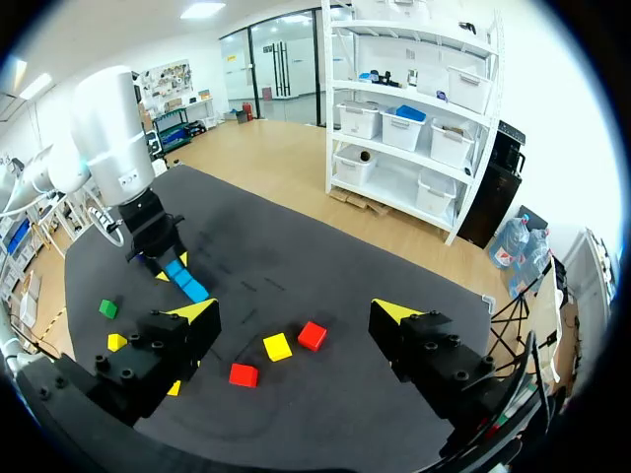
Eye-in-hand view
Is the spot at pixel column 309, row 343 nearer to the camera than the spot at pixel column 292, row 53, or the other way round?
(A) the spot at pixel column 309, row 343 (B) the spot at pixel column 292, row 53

(A) the spot at pixel column 309, row 343

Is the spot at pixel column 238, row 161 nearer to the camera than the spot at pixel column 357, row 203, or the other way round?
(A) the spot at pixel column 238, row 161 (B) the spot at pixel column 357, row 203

(B) the spot at pixel column 357, row 203

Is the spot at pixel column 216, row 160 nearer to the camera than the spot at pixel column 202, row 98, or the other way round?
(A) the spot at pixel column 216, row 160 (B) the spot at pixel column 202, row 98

(A) the spot at pixel column 216, row 160

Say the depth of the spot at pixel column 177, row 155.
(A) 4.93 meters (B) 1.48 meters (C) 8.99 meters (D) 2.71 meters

(D) 2.71 meters

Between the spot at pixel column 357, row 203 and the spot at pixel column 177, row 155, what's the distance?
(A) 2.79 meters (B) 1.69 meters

(A) 2.79 meters

